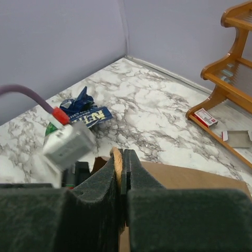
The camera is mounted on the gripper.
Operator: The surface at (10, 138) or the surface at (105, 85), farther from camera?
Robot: the surface at (105, 85)
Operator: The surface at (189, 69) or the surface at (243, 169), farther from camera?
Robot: the surface at (189, 69)
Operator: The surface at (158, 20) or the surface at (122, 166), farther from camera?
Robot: the surface at (158, 20)
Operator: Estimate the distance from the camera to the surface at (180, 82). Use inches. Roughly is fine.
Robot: around 32 in
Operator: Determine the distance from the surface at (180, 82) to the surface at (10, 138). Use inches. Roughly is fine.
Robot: around 26 in
